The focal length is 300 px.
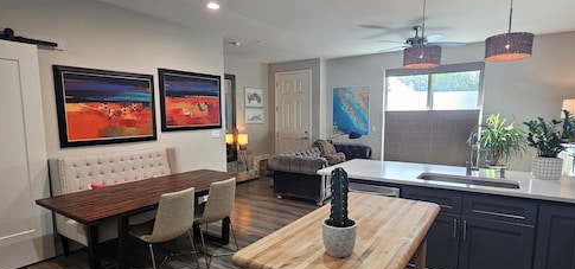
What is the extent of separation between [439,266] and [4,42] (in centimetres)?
420

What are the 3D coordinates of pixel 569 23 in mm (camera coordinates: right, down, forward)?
(4014, -1576, 4235)

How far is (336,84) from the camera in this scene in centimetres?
708

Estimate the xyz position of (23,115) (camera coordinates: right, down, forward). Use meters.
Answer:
(-2.48, -0.17, 2.89)

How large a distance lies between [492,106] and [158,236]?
5791mm

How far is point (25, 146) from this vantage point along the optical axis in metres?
2.91

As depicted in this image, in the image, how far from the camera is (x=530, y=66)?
5.04 m

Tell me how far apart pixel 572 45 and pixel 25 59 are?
23.7ft

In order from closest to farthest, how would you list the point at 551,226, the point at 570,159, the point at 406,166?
the point at 551,226 < the point at 406,166 < the point at 570,159

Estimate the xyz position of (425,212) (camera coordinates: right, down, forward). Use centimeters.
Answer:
(73, 42, 155)

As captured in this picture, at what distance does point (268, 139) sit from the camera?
305 inches

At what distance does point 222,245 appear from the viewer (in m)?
3.34

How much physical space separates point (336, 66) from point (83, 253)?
5.84m

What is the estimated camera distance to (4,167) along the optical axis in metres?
2.78

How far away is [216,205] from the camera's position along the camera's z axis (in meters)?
2.85

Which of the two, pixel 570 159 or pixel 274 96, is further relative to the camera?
pixel 274 96

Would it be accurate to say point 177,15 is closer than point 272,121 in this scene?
Yes

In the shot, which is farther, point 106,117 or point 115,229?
point 106,117

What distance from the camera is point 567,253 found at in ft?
6.20

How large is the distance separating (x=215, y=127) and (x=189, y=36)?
55.8 inches

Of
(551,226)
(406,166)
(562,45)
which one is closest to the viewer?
(551,226)

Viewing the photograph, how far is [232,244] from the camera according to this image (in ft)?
11.0

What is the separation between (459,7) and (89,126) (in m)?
4.54
